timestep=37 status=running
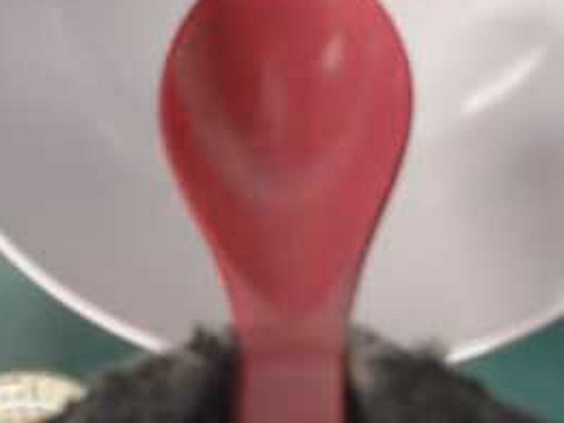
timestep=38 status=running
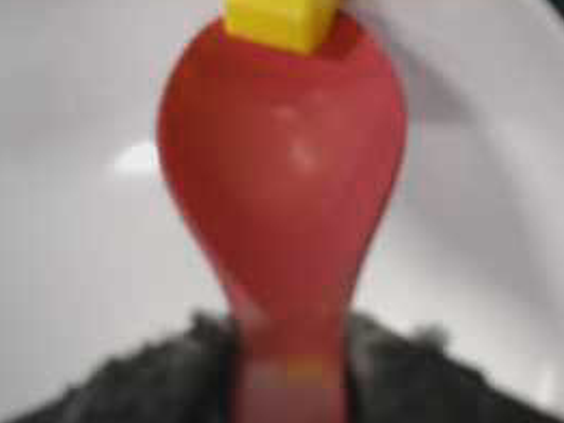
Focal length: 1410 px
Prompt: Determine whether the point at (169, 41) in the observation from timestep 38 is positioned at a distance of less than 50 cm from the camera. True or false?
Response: True.

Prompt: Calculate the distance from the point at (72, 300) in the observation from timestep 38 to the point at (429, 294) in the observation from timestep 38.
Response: 6.8 cm

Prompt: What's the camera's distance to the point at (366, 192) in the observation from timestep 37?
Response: That's 17.2 cm.

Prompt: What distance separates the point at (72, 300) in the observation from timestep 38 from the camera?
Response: Its depth is about 26.5 cm.

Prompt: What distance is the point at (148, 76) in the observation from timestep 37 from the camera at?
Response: About 26.9 cm.

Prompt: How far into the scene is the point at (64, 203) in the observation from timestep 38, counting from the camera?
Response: About 26.4 cm from the camera.

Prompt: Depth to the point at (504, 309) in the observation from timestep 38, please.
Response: Looks like 23.2 cm.

